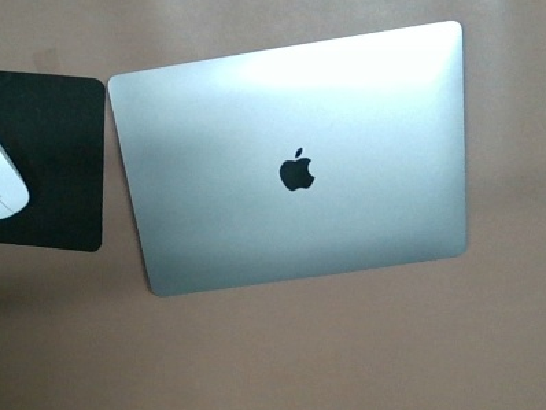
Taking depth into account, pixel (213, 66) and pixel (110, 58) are 9 cm apart.
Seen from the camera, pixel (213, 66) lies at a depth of 46 cm.
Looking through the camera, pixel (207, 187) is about 48 cm away.
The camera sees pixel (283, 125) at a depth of 48 cm.
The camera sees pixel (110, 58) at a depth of 45 cm.
